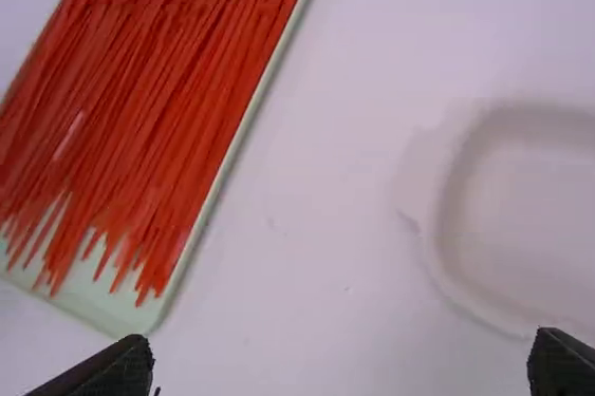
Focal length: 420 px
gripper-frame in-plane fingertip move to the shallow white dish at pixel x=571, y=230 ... right: 5.8 inches, then down: 2.3 inches
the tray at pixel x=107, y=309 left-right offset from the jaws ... left: 7.2 inches
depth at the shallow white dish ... 10.4 inches
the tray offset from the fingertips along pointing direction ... 7.2 inches
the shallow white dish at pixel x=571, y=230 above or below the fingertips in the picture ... above
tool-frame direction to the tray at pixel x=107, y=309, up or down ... down
